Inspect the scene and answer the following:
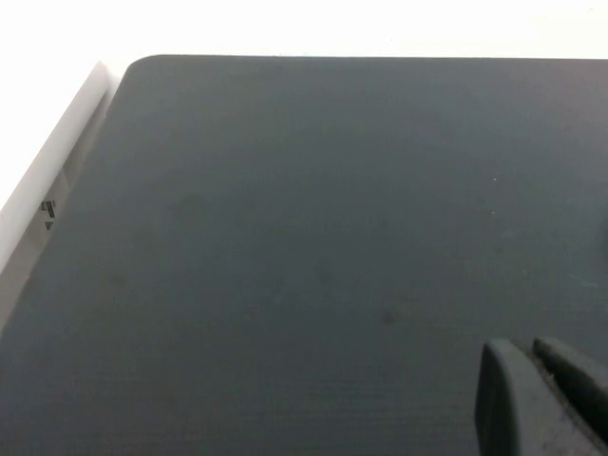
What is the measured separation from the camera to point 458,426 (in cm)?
26.0

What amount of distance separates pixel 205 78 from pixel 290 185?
163mm

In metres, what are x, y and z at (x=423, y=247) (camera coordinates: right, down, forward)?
(0.073, 0.004, 0.344)

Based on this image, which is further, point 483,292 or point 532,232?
point 532,232

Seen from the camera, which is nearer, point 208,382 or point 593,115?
point 208,382

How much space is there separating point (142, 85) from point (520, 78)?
32.7 centimetres

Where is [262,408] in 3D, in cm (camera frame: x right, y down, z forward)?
(-1.7, 7.6, 26.1)

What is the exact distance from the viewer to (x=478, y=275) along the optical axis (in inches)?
13.01

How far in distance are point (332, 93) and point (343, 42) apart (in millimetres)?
99

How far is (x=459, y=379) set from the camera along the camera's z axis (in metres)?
0.28

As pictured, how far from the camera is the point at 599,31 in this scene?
0.55m

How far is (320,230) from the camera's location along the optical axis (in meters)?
0.35

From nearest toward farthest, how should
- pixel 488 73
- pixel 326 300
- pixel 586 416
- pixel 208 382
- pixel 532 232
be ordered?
1. pixel 586 416
2. pixel 208 382
3. pixel 326 300
4. pixel 532 232
5. pixel 488 73

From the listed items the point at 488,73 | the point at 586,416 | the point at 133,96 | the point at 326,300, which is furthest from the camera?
the point at 488,73

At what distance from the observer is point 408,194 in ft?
1.25

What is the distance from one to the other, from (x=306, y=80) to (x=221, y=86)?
0.07m

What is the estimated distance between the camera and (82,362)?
274 mm

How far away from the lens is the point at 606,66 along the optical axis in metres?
0.54

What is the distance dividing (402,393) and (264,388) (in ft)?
0.21

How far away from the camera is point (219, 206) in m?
0.36

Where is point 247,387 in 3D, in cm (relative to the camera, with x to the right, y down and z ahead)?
(-2.5, 6.8, 26.9)

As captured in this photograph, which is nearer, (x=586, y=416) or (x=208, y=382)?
(x=586, y=416)

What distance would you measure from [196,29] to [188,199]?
0.803 ft
